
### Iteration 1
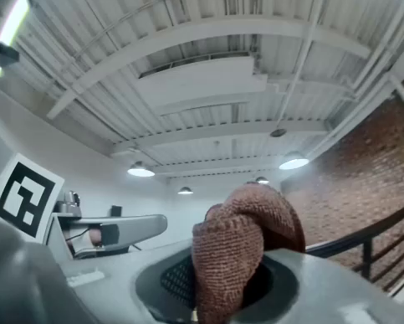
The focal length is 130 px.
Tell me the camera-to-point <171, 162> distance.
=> 461 cm
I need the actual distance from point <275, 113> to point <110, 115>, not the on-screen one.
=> 340 cm
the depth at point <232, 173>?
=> 500 cm
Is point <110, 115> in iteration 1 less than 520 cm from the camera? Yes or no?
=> Yes
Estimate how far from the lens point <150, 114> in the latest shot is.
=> 246 cm

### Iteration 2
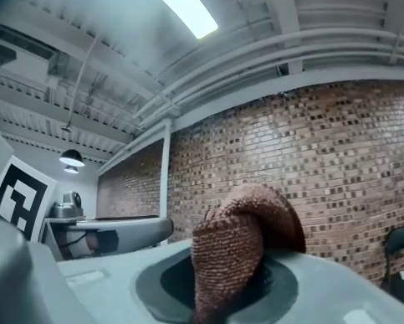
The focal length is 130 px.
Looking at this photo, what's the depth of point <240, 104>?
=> 149 cm
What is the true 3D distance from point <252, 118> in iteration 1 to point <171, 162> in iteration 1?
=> 319 cm
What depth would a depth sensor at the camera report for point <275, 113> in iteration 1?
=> 224 cm

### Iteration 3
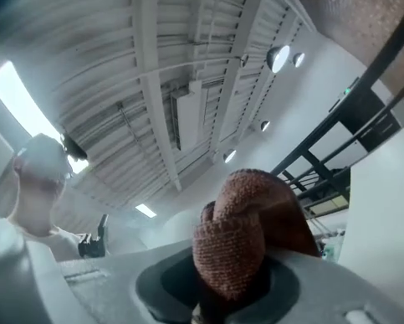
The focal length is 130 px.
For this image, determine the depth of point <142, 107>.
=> 192 cm
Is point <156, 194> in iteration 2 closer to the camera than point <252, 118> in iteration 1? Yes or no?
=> Yes
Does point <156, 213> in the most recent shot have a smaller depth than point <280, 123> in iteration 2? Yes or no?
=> No

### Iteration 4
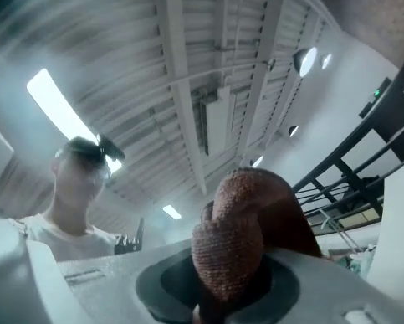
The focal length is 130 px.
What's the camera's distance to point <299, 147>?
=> 506 cm
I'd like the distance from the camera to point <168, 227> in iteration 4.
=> 438 cm
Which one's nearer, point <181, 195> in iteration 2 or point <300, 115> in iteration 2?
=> Point <300, 115> in iteration 2
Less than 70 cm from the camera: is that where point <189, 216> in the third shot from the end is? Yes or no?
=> No
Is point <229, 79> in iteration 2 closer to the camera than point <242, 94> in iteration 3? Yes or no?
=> Yes
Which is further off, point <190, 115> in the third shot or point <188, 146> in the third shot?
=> Point <188, 146> in the third shot
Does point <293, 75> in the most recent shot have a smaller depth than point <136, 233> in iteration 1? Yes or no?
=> No
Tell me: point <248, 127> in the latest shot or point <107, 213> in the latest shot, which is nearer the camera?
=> Point <107, 213> in the latest shot
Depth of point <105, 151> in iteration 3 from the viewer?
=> 190 cm
